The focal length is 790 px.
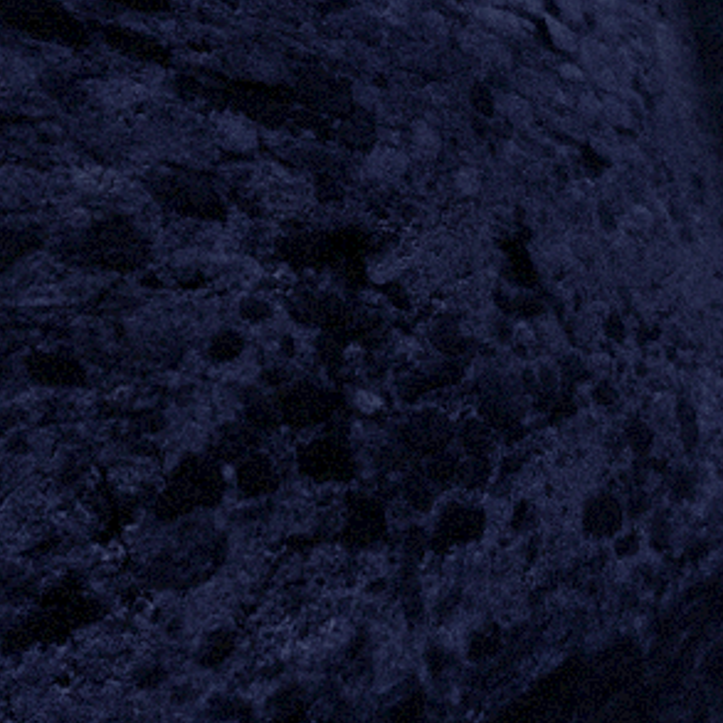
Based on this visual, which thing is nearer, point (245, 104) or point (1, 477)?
point (1, 477)

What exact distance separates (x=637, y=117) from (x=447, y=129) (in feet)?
5.98

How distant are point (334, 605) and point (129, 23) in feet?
5.45

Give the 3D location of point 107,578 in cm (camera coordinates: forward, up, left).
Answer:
(184, -44, 54)

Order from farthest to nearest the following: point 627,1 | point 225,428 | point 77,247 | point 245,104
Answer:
point 627,1
point 245,104
point 225,428
point 77,247

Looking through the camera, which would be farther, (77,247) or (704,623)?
(704,623)

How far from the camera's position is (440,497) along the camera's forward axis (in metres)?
2.58

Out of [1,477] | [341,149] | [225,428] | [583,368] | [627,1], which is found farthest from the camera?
[627,1]

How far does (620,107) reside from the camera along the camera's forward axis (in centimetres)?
408

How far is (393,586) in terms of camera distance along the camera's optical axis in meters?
2.39

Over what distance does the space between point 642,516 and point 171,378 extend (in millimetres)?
2275

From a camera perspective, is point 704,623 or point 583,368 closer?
point 583,368

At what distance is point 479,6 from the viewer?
10.8 feet

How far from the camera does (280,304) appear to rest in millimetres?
2266

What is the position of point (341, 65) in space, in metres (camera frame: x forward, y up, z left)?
(2.61, 1.03, 0.07)

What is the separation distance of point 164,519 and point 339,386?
65cm

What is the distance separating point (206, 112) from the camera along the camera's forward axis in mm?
2186

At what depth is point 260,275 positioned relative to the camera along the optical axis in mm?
2235

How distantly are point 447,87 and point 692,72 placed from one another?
2892mm

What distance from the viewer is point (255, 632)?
6.79ft

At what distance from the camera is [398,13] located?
288cm

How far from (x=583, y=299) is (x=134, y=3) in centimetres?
222

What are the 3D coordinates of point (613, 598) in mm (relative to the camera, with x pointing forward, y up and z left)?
(3188, -856, -956)
